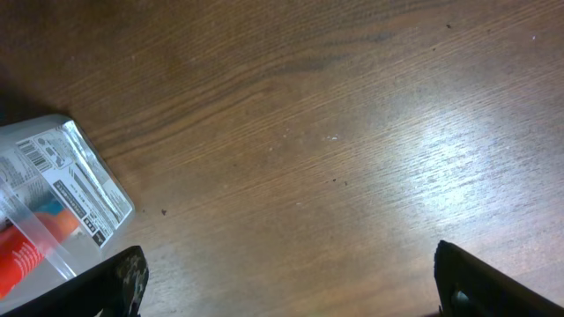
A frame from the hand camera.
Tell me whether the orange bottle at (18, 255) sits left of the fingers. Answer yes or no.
Yes.
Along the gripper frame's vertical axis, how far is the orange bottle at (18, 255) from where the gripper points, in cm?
Down 4.9 cm.
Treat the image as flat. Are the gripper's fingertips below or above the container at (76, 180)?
Below.
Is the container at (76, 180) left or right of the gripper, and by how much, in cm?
Left 15.1 cm.
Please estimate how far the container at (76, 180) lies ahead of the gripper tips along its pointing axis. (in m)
Approx. 0.110 m.
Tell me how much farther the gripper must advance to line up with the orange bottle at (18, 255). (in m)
Approx. 0.053 m.
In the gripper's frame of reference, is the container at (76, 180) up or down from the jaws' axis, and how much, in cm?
Down 3.1 cm.
